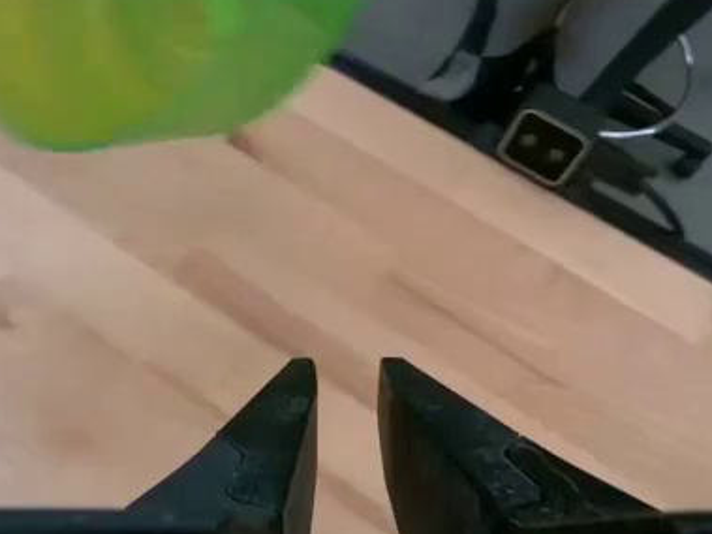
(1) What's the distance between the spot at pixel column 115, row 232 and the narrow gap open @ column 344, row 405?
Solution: 16.7 centimeters
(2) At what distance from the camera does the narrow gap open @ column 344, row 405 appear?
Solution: 32.3 centimeters
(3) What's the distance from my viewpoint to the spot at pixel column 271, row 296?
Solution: 34.4 centimeters
